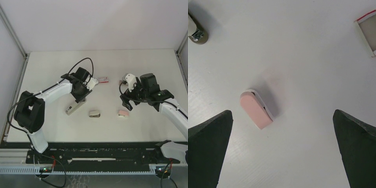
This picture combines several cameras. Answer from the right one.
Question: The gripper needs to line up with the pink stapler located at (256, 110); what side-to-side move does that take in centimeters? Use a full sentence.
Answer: Centering the tool tip on the pink stapler located at (256, 110) calls for a sideways translation of 3.9 centimeters left.

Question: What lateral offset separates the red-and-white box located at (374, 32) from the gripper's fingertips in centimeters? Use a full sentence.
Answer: For the fingers to line up with the red-and-white box located at (374, 32), the hand should shift 15.3 centimeters right.

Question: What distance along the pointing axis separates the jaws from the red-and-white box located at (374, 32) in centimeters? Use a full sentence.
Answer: The remaining forward travel before the fingers are even with the red-and-white box located at (374, 32) is 17.2 centimeters.

